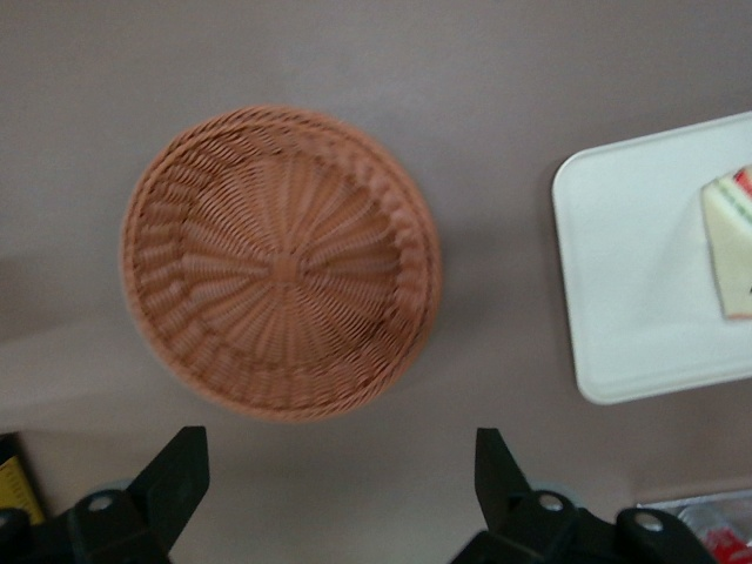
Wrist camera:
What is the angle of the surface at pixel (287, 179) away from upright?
87°

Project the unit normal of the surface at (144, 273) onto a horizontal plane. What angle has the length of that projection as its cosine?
31°

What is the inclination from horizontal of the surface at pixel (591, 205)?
1°

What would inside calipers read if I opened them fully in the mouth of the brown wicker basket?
27.2 cm

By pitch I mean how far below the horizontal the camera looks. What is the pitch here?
75°

